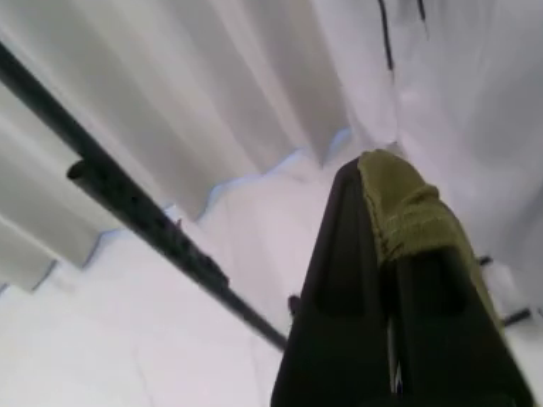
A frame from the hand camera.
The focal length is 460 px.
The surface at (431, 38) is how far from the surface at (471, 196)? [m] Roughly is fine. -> 0.17 m
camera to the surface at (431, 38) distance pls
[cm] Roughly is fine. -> 39 cm
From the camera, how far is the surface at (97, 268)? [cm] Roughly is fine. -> 146 cm
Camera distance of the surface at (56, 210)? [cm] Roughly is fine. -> 137 cm
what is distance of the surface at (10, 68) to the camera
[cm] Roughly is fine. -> 39 cm
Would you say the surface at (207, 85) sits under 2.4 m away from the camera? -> yes
